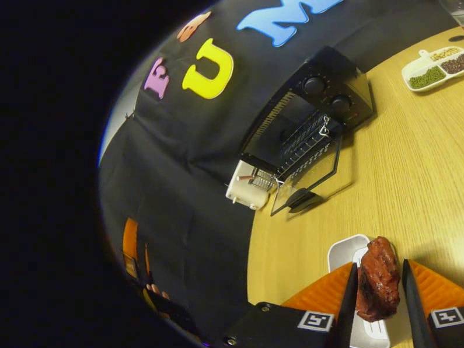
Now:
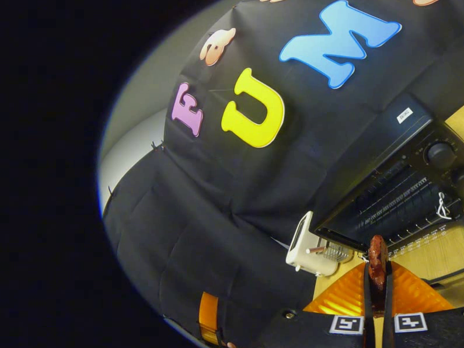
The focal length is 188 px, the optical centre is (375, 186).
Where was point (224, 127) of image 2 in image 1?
[184, 86]
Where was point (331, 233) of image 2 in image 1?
[251, 157]
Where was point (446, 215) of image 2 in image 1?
[326, 133]
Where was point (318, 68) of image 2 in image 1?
[266, 32]
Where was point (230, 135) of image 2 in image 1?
[188, 91]
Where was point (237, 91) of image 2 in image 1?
[198, 56]
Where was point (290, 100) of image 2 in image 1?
[239, 58]
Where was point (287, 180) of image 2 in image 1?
[232, 125]
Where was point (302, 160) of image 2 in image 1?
[245, 106]
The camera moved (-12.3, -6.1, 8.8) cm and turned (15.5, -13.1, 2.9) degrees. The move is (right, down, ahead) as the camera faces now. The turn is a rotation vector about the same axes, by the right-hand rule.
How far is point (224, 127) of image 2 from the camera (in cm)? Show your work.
In image 1: (184, 86)
Lens distortion: too large to triangulate
Estimated depth: about 54.5 cm
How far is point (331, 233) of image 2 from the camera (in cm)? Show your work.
In image 1: (251, 157)
Lens distortion: too large to triangulate
Estimated depth: about 37.2 cm
